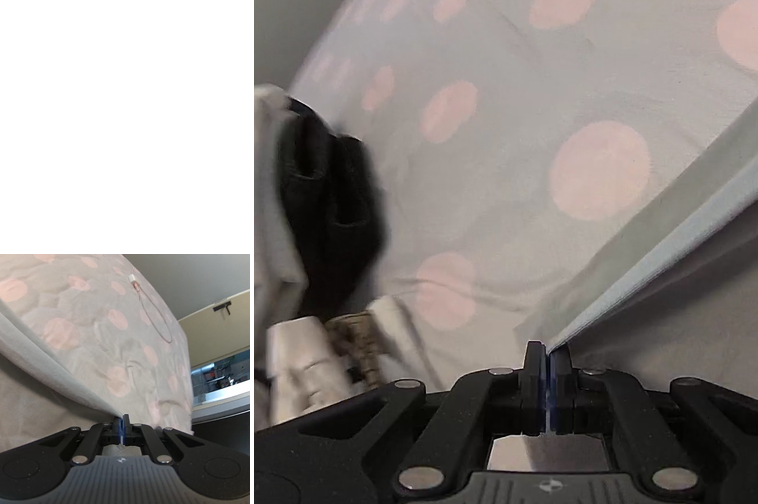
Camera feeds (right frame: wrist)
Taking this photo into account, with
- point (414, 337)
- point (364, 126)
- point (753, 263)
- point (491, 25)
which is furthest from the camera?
point (364, 126)

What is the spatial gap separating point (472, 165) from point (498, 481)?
0.990ft

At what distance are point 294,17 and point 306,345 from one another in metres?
1.65

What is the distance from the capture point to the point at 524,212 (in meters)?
0.30

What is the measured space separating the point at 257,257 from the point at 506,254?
0.20m

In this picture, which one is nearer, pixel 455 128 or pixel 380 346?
pixel 380 346

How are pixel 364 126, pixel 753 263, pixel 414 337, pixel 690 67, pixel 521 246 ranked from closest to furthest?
pixel 753 263 → pixel 690 67 → pixel 521 246 → pixel 414 337 → pixel 364 126

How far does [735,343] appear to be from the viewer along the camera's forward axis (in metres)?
0.18

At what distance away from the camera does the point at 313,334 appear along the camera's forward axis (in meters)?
0.26

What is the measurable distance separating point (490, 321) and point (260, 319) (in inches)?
7.51

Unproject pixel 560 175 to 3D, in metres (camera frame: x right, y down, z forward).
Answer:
(0.036, -0.051, 0.281)

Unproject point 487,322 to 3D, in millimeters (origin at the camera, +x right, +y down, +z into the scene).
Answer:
(-13, 49, 295)

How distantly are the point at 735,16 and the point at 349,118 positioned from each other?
49.1cm

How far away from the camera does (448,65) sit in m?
0.41

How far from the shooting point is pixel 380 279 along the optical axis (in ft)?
1.29

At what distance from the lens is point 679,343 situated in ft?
0.64

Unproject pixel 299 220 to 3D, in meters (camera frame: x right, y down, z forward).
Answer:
(-0.193, -0.029, 0.368)

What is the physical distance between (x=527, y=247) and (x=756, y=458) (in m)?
0.23

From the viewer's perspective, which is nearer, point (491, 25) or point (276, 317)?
point (276, 317)

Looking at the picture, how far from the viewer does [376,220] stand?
1.389 feet

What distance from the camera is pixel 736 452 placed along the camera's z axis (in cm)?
6.0

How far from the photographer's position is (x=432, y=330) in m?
0.33

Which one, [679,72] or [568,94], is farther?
[568,94]
